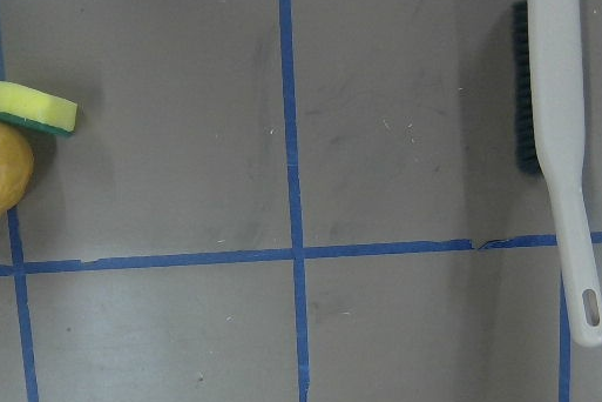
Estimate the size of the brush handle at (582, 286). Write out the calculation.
Actual span ≈ 12.1 cm
Edge pixels: (567, 186), (591, 346)
Span in pixels = √((591 − 567)² + (346 − 186)²) = 162 px
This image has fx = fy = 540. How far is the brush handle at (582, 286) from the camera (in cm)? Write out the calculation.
Distance = focal length × actual span / span in pixels = 540 × 12.1 / 162 = 40.3 cm
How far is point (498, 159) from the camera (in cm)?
47.0
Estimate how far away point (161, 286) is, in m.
0.48
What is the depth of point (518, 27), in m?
0.46
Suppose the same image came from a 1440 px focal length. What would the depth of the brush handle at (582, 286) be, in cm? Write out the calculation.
Distance = focal length × actual span / span in pixels = 1440 × 12.1 / 162 = 107.6 cm
